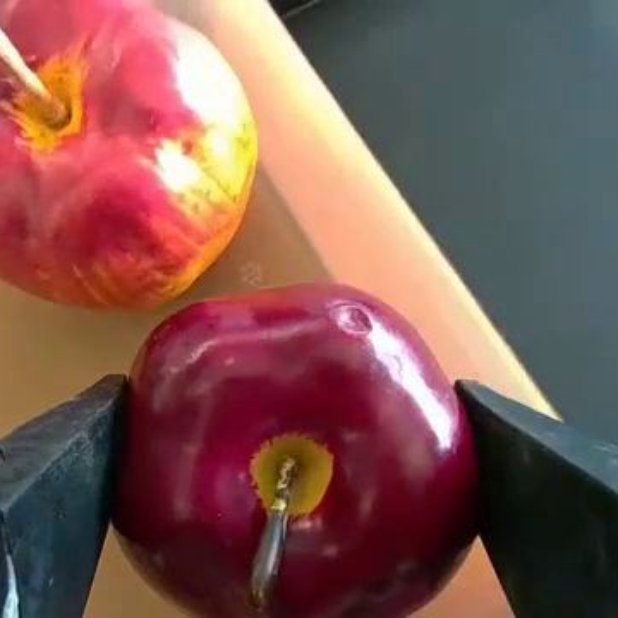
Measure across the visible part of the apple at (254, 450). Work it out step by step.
Physical size ≈ 5.8 cm
Edges: (122, 450), (472, 450)
Size in the image = 472 - 122 = 350 px
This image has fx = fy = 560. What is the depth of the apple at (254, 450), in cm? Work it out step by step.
Depth = focal length · physical size / size in the image = 560 · 5.8 / 350 = 9.3 cm
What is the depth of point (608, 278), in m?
0.180
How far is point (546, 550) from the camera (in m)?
0.076
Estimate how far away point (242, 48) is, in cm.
13.9
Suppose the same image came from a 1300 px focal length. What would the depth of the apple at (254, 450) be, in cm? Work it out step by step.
Depth = focal length · physical size / size in the image = 1300 · 5.8 / 350 = 21.5 cm
